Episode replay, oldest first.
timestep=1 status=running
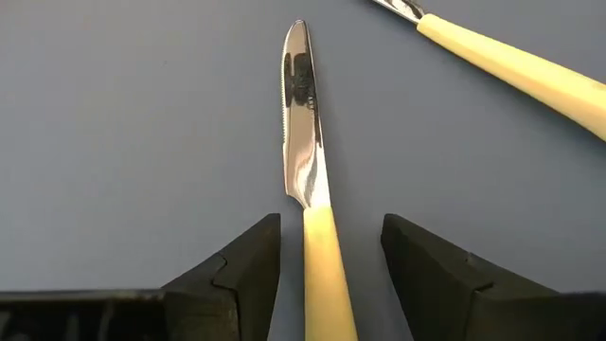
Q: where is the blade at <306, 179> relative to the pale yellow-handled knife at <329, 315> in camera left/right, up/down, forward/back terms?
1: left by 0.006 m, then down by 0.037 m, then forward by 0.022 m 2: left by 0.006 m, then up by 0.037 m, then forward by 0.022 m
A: 2
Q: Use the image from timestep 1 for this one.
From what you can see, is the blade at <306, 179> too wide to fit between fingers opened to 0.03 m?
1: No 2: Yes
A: 1
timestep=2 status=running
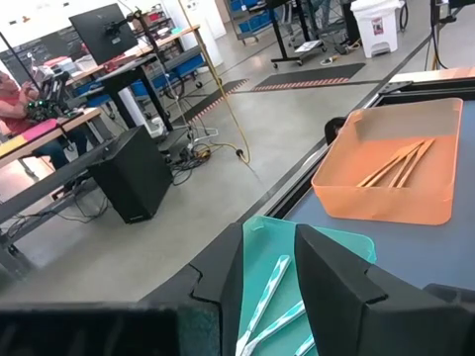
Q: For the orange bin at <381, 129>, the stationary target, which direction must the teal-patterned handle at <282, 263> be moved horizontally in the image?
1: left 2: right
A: 2
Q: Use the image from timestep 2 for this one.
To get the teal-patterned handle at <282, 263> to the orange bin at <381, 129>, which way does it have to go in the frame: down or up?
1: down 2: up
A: 2
